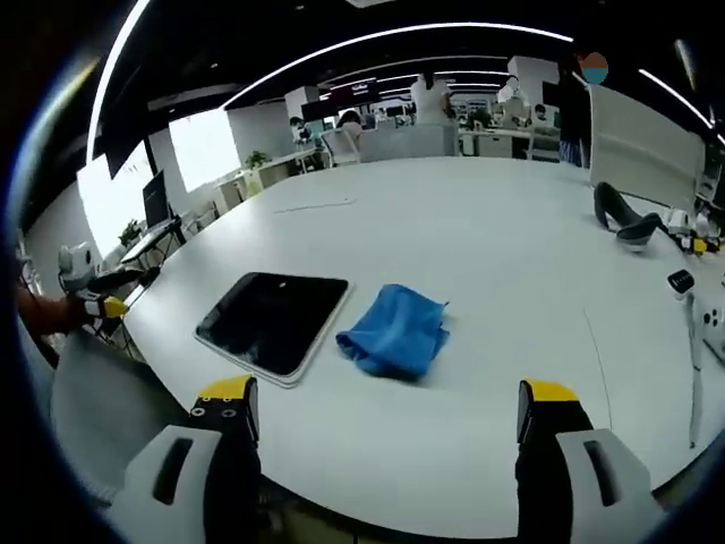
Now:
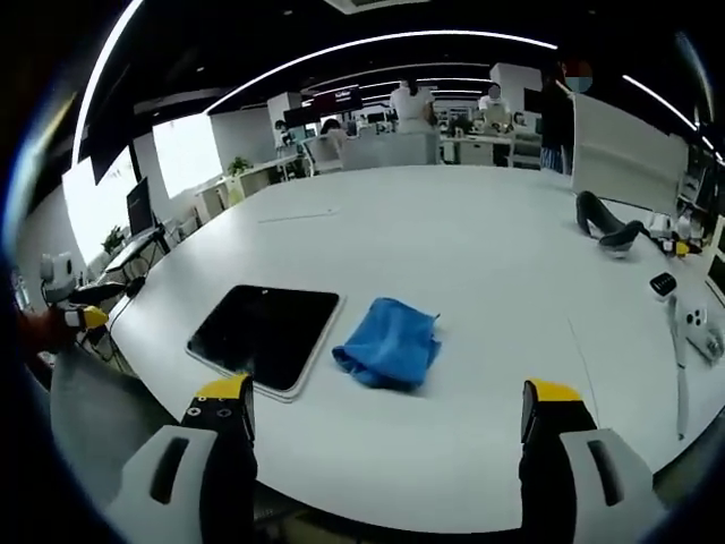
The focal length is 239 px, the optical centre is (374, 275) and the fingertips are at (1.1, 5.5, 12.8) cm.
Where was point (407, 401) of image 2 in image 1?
[410, 392]
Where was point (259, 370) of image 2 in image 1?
[263, 355]
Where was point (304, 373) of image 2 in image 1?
[306, 358]
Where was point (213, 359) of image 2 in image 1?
[219, 344]
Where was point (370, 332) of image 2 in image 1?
[377, 319]
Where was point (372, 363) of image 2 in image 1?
[375, 350]
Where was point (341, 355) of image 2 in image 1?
[344, 341]
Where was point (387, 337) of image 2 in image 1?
[393, 324]
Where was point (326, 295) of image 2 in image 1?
[336, 281]
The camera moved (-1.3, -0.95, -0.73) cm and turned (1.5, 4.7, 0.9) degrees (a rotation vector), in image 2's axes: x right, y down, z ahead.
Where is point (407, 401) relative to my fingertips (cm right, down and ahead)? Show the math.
Same point in image 1: (410, 392)
Lens distortion: noticeable, but triangulation still works here
Corrected for the turn = (410, 392) rotated by (-1.5, -4.7, -0.9) degrees = (392, 398)
Shift in x = 392 - 407 = -15 px
Pixels from centre = 392 - 374 = 18 px
Depth = (focal length × move right - pixels from centre × move ahead) / shift = (239 × (-1.3) - 18 × (-0.73)) / (-15) = (-310.7 - (-13.14)) / (-15) = -297.56 / (-15) = 19.8 cm
Right of the camera ≈ 3.1 cm
Down from the camera ≈ 11.7 cm
Offset = (right, down, depth) - fingertips = (3.1, 11.7, 19.8) - (1.1, 5.5, 12.8) = (2.0, 6.2, 7.0) cm
Would the fingertips close on that exact spot? no
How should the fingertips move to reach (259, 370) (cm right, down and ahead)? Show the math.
Same point in image 1: (263, 355)
Lens distortion: too large to triangulate
Depth ≈ 23.8 cm
Right of the camera ≈ -13.2 cm
Down from the camera ≈ 10.9 cm
Offset = (right, down, depth) - fingertips = (-13.2, 10.9, 23.8) - (1.1, 5.5, 12.8) = (-14.3, 5.4, 11.0) cm
Would the fingertips close on that exact spot? no
